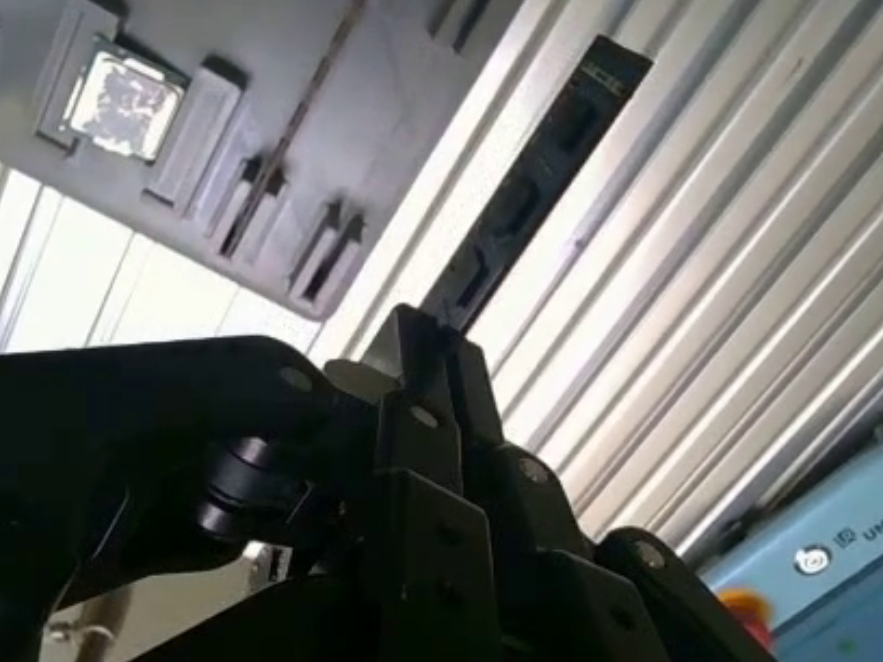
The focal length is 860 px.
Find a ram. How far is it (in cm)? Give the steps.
Pixel: (539, 167)
Opposite edges: (444, 320), (624, 50)
Size in pixels = sqrt((624 - 444)^2 + (320 - 50)^2) = 324 px
Real size ≈ 5.4 cm
Distance = focal length * real size / size in pixels = 860 * 5.4 / 324 = 14.3 cm
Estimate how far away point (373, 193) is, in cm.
33.5
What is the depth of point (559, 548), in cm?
10.5
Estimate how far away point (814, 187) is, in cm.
34.3
